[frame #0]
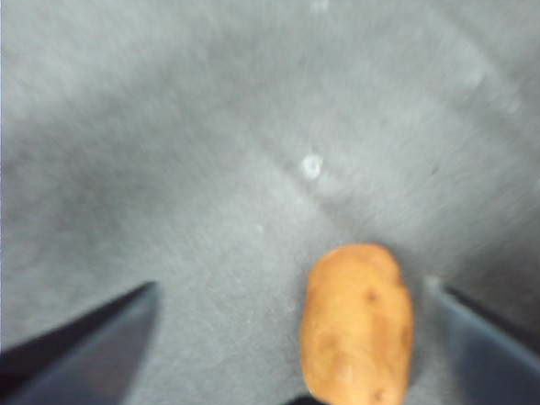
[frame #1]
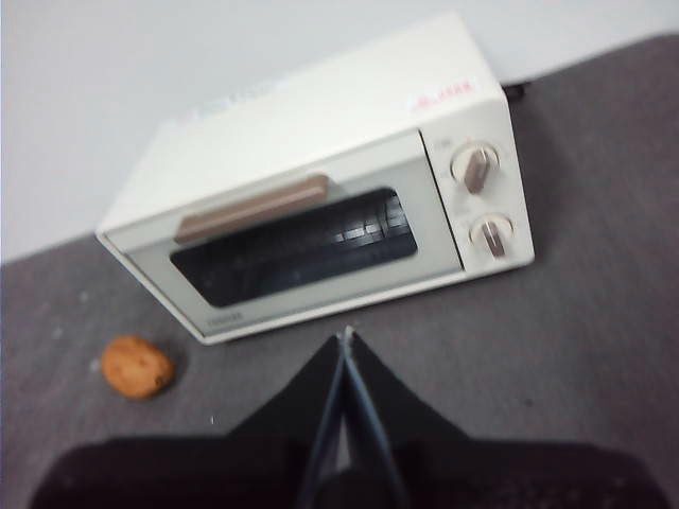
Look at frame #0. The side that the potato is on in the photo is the right.
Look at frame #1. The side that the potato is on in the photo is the left.
